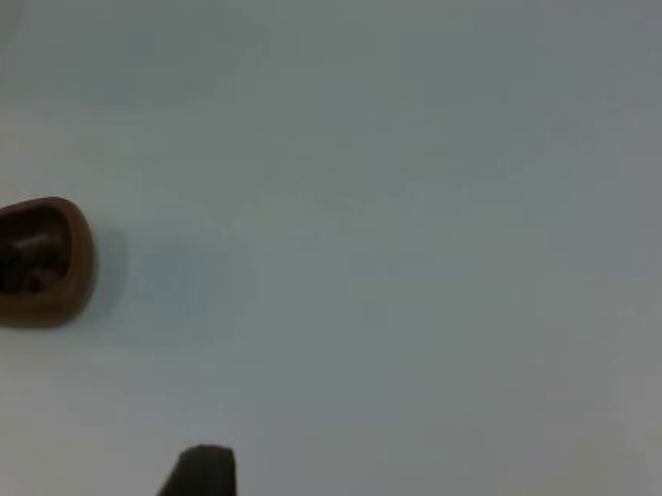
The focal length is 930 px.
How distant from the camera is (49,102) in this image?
0.583m

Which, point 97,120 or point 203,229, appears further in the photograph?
point 97,120

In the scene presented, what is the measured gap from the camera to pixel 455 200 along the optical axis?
1.730 feet

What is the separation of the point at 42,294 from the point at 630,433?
0.938 feet

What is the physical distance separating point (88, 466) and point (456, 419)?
0.170 meters

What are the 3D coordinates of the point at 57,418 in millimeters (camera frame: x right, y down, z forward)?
(-129, 81, 437)

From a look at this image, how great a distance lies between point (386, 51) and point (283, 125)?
9.5 cm

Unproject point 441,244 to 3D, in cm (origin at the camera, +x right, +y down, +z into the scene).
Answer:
(5.9, -0.2, 50.7)

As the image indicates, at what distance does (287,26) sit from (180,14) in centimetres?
7.6

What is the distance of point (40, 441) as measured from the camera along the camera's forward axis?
42.9cm

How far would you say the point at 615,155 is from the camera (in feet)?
1.804

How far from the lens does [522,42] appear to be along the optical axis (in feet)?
2.027

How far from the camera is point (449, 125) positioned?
0.568 metres

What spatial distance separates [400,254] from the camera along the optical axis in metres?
0.502

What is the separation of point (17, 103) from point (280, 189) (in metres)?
0.184

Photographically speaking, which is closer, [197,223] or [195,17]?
[197,223]

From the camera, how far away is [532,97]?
58.2cm

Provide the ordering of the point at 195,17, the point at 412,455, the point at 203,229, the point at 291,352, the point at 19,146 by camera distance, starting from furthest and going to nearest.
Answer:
the point at 195,17
the point at 19,146
the point at 203,229
the point at 291,352
the point at 412,455

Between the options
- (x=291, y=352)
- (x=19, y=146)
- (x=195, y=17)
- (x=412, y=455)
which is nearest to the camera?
(x=412, y=455)

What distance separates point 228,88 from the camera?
1.937 feet

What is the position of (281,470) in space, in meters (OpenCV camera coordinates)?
(-0.022, 0.100, 0.420)

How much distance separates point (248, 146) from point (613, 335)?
0.757ft

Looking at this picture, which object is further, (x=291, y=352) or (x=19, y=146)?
(x=19, y=146)
